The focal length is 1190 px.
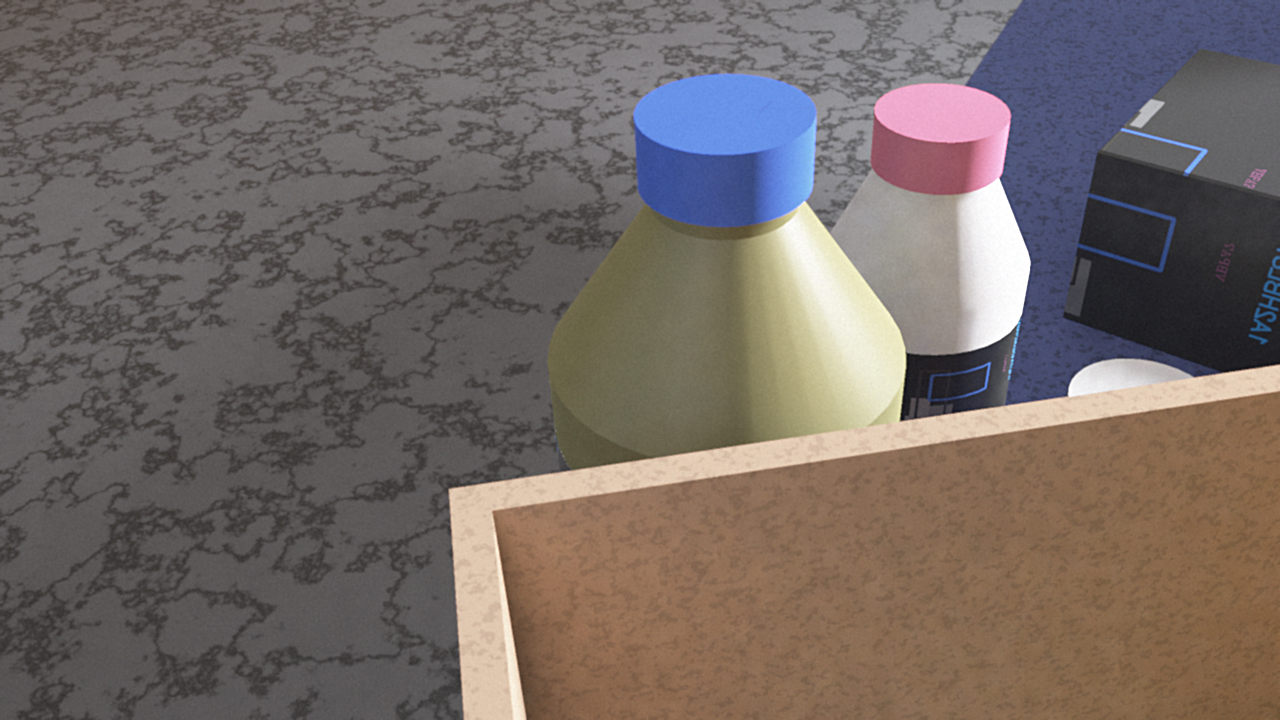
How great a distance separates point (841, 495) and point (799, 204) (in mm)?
48

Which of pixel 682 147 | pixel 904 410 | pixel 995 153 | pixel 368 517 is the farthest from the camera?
pixel 368 517

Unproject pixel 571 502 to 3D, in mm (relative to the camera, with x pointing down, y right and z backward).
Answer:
(22, -10, -182)

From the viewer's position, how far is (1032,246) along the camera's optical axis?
452 mm

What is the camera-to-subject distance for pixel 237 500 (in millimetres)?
1338

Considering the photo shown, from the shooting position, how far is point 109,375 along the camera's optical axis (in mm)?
1535

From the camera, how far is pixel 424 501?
1323 mm

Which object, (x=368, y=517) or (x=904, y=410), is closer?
(x=904, y=410)

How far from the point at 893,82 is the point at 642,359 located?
6.700 feet

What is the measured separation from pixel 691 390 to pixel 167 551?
121.3 cm

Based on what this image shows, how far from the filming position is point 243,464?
138.6 cm

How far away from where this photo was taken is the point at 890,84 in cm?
212.5

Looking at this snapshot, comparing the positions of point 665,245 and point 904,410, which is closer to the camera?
point 665,245

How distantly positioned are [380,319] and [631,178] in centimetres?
49.7

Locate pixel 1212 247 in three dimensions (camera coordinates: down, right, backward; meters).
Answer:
(-0.035, 0.176, -0.367)

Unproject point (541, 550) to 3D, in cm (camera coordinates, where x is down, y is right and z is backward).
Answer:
(3.0, -1.5, -18.7)

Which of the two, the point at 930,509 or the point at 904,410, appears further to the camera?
the point at 904,410

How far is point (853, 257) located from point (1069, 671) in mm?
104

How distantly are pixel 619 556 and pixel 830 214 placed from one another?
1.631m

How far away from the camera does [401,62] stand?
7.543 feet

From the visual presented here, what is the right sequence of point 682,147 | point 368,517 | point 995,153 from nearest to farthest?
point 682,147, point 995,153, point 368,517

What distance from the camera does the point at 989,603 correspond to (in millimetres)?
214

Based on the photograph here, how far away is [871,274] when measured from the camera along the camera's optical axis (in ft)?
0.911
